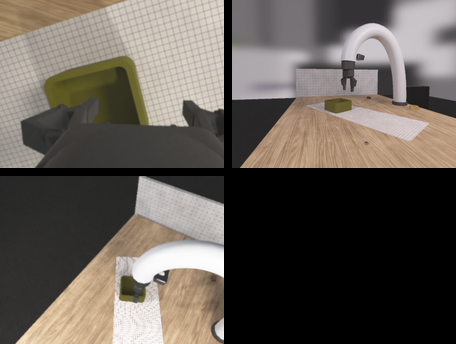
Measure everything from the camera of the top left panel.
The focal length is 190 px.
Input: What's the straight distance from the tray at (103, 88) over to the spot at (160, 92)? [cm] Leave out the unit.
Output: 8.2
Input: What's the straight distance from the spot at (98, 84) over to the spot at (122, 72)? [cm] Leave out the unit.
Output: 3.9
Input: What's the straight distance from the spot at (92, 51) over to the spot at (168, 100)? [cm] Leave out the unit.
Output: 12.9
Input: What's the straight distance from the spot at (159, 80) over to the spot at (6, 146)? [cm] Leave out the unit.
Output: 26.2
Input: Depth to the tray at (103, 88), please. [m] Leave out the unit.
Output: 0.274
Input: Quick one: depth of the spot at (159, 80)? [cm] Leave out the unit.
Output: 26.1
